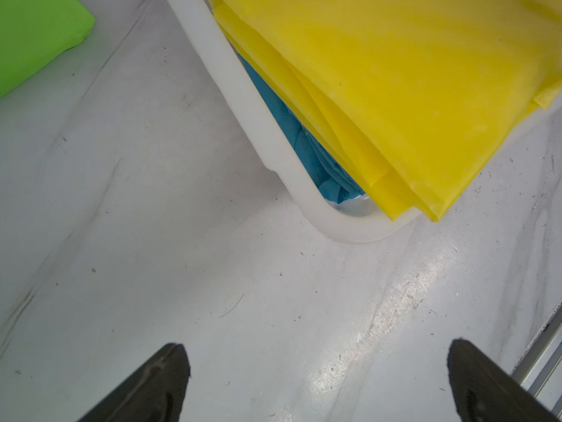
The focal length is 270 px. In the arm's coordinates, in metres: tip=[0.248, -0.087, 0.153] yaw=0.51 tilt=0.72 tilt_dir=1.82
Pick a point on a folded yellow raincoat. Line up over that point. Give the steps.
Folded yellow raincoat: pixel (392, 68)
Where the gripper would land: (268, 298)
Gap right in the picture ~ 0.055 m
Gap up in the picture ~ 0.126 m
Picture right, in the arm's axes = (cos(yaw), sin(yaw)) = (cos(0.51), sin(0.51)) = (0.873, 0.488)
Picture up, in the arm's axes = (-sin(yaw), cos(yaw)) = (-0.488, 0.873)
Move = gap right * picture right + gap up * picture up = 0.055 * (0.873, 0.488) + 0.126 * (-0.488, 0.873) = (-0.013, 0.137) m
Target = tip + move = (0.248, -0.087) + (-0.013, 0.137) = (0.235, 0.050) m
Length of the move = sqrt((-0.013)**2 + 0.137**2) = 0.138 m
Lined up already (within 0.02 m)? 0.138 >= 0.02, so no
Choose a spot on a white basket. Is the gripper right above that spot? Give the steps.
White basket: pixel (227, 76)
Where the gripper would land: (268, 298)
Gap right in the picture ~ -0.035 m
Gap up in the picture ~ 0.117 m
Picture right, in the arm's axes = (cos(yaw), sin(yaw)) = (cos(0.51), sin(0.51)) = (0.873, 0.488)
Picture up, in the arm's axes = (-sin(yaw), cos(yaw)) = (-0.488, 0.873)
Move = gap right * picture right + gap up * picture up = -0.035 * (0.873, 0.488) + 0.117 * (-0.488, 0.873) = (-0.088, 0.085) m
Target = tip + move = (0.248, -0.087) + (-0.088, 0.085) = (0.160, -0.002) m
Length of the move = sqrt((-0.088)**2 + 0.085**2) = 0.122 m
Lined up (within 0.02 m)? 0.122 >= 0.02, so no
